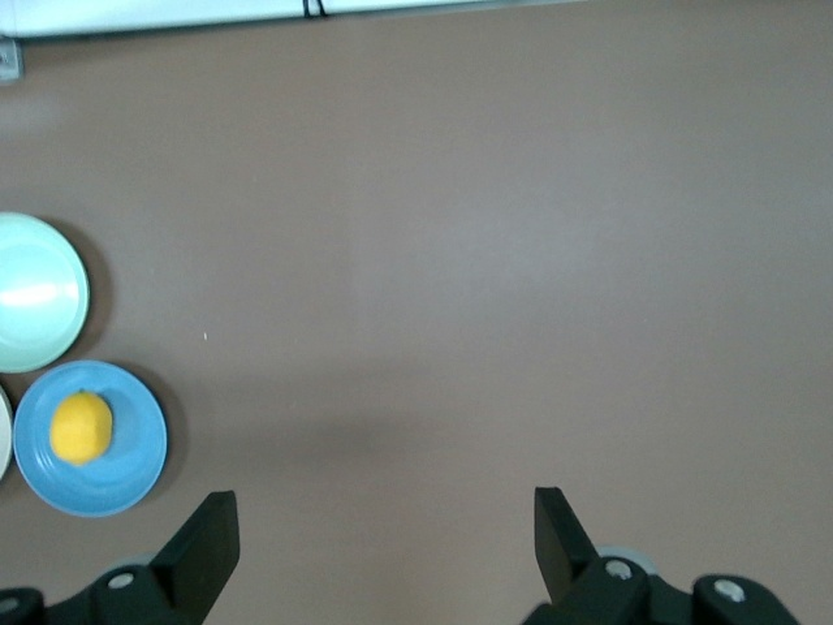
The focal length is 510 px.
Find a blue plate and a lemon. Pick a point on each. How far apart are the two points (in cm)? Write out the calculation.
Blue plate: at (102, 487), depth ≈ 65.2 cm
Lemon: at (82, 419), depth ≈ 60.0 cm
Difference across the image ≈ 10.0 cm
Depth difference = 65.2 − 60.0 = 5.2 cm
Distance = √(difference across the image² + depth difference²) = √(10.0² + 5.2²) = 11.3 cm
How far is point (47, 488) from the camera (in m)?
0.645
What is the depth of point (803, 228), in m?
0.618
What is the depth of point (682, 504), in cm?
63.6
